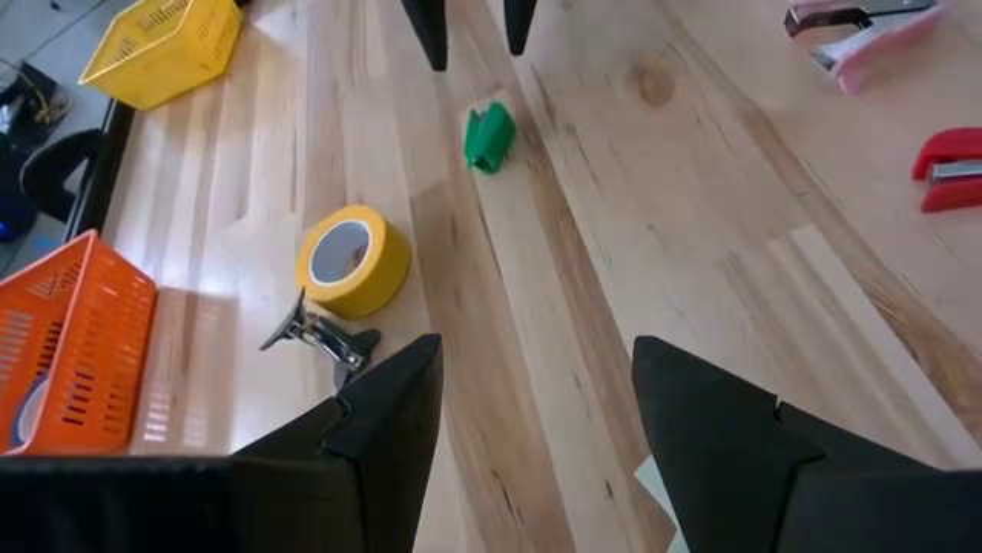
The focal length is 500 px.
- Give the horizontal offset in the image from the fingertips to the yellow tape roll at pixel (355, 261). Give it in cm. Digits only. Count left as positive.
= 8.7
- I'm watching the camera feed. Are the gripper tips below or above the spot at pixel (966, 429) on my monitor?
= above
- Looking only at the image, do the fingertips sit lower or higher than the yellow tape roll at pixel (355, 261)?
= lower
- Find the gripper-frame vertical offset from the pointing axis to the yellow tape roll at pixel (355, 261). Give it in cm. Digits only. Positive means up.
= -2.7
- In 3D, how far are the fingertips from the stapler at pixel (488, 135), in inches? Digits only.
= 7.9
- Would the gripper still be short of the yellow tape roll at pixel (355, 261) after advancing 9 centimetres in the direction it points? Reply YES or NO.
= YES
